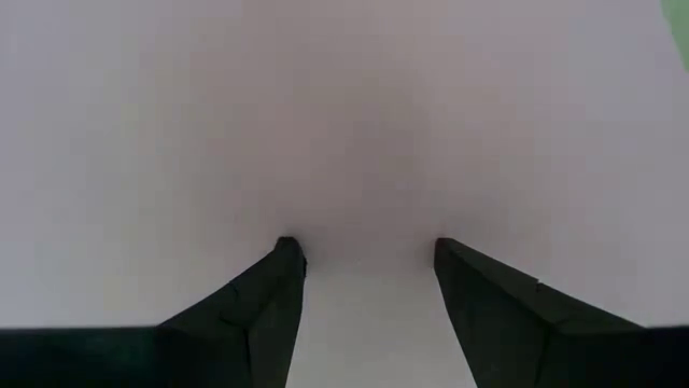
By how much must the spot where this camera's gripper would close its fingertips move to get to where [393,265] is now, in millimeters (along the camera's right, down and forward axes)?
(5, 4, 2)

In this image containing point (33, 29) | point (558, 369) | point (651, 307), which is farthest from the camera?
point (651, 307)

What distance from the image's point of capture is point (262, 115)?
0.321 feet

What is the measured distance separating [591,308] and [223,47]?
10.3 cm

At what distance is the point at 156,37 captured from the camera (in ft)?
0.302

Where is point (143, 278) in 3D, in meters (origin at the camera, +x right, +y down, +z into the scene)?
(-0.064, 0.027, 0.111)

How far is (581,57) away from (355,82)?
6.3 cm

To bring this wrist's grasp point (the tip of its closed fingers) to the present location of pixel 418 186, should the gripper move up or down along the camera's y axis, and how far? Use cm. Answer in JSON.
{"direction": "up", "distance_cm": 2.1}

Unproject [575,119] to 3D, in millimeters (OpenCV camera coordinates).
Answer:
(67, -22, 100)

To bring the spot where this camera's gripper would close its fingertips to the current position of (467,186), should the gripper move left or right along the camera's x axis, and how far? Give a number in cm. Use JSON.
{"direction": "right", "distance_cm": 2.7}

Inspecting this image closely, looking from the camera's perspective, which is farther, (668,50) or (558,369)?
(668,50)

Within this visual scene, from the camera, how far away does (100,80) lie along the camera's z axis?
3.73 inches

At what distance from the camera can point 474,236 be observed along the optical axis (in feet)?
0.360

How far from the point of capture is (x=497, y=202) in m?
0.106

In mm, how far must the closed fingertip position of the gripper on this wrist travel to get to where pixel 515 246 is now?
44

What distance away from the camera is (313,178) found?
0.103 meters

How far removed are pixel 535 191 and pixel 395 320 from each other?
61 mm

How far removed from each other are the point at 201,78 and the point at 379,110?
50 millimetres

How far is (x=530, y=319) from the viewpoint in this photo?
0.063 meters

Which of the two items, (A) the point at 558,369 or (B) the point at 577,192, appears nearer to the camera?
(A) the point at 558,369

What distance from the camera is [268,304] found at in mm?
65

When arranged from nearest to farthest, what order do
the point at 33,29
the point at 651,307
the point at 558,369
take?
the point at 558,369
the point at 33,29
the point at 651,307

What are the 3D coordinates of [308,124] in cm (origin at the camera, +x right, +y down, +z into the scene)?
(-1.0, -2.0, 9.9)

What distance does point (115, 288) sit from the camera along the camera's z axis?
111 millimetres

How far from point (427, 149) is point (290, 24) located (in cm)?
5.1

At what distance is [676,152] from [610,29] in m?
0.043

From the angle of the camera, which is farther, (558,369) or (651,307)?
(651,307)
